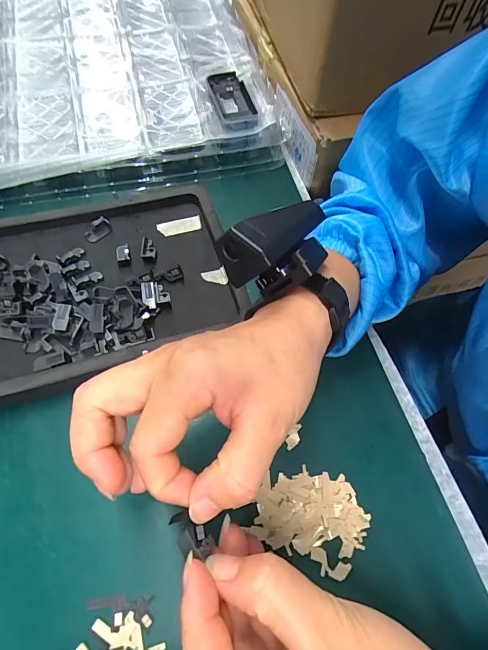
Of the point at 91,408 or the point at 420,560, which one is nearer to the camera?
the point at 91,408

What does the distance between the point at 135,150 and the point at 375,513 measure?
0.347 m

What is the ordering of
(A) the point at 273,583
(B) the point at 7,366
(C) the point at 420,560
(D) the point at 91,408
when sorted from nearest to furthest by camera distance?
(A) the point at 273,583
(D) the point at 91,408
(C) the point at 420,560
(B) the point at 7,366

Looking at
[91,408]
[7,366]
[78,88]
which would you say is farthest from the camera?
[78,88]

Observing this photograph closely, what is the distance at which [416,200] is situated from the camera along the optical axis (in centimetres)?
26.8

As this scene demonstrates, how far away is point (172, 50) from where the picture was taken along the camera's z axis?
0.414 meters

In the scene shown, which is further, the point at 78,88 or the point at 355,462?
the point at 78,88

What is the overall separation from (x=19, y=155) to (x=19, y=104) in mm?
67

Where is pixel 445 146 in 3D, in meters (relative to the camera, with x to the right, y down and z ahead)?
(0.124, -0.110, 0.230)

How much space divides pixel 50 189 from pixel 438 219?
1.061 ft

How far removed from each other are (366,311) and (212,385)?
0.428 ft

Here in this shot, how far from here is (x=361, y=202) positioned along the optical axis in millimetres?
260

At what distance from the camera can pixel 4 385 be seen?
0.803 ft

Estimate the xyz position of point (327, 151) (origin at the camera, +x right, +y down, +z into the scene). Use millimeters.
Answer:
(74, -154, 334)

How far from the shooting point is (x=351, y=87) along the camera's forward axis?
12.34 inches

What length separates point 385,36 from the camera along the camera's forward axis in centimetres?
28.4

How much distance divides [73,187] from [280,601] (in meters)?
0.347

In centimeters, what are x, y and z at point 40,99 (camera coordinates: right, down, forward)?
(-19.0, -21.1, 35.1)

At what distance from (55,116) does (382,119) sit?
0.286 m

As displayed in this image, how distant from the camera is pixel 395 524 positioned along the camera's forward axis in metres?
0.242

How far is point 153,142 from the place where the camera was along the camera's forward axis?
34.5 centimetres

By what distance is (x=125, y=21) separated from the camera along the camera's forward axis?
0.405 meters

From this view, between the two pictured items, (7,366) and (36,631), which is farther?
(7,366)
